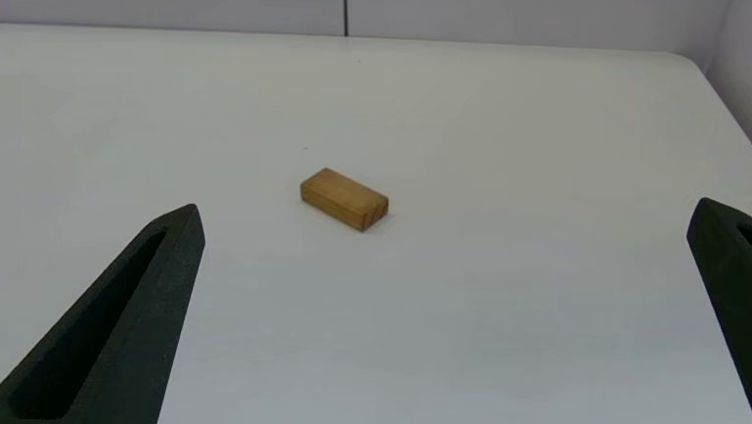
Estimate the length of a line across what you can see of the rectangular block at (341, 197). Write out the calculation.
Real size ≈ 6.0 cm
Endpoints: (306, 180), (381, 217)
Size in pixels = sqrt((381 - 306)^2 + (217 - 180)^2) = 84 px
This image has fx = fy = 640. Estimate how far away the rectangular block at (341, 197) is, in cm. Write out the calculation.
Distance = focal length * real size / size in pixels = 640 * 6.0 / 84 = 45.7 cm
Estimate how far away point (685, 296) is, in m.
0.400
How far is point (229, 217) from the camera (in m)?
0.447
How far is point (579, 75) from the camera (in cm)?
63.1
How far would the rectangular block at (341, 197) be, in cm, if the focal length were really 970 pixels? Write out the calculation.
Distance = focal length * real size / size in pixels = 970 * 6.0 / 84 = 69.3 cm
